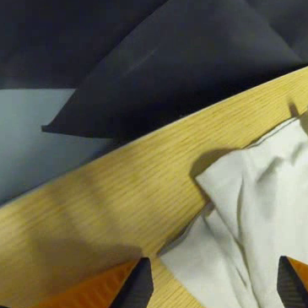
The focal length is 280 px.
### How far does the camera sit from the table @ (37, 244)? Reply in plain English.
The camera is 0.124 metres from the table @ (37, 244).

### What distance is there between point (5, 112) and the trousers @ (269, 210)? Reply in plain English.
They're about 0.716 metres apart.

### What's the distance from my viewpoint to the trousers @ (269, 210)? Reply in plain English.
I'd estimate 0.213 metres.

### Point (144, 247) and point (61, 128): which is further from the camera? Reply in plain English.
Point (61, 128) lies farther out.

